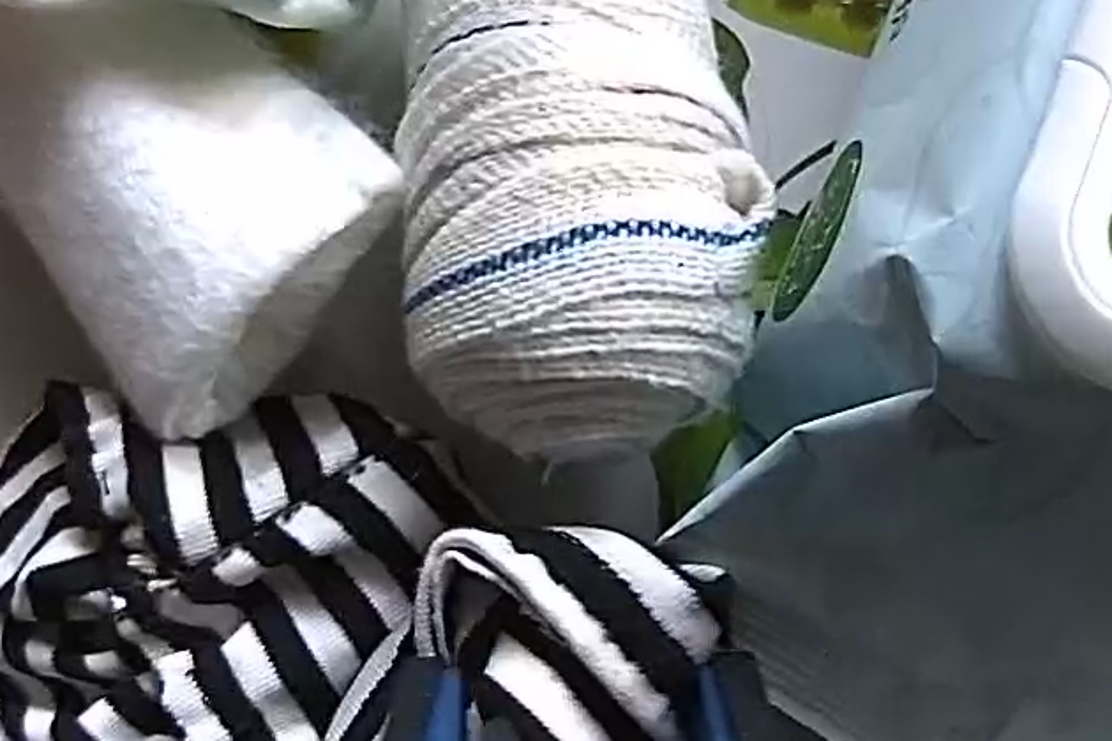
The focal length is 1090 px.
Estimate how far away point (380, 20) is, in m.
0.136
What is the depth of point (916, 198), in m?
0.100
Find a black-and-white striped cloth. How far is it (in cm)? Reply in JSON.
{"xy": [219, 606], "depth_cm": 13.6}
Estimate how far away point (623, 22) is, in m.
0.120
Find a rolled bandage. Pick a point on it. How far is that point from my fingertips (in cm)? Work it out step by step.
Where the fingertips would meet: at (577, 707), depth ≈ 12.9 cm
Rolled bandage: at (572, 164), depth ≈ 11.4 cm
Ahead = object depth - fingertip depth = 11.4 - 12.9 = -1.5 cm
Right of the fingertips ≈ -0.1 cm
Down from the fingertips ≈ -6.2 cm
Total distance = √(ahead² + right² + down²) = √((-1.5)² + (-0.1)² + (-6.2)²) = 6.4 cm
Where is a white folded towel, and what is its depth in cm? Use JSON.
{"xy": [149, 200], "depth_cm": 12.8}
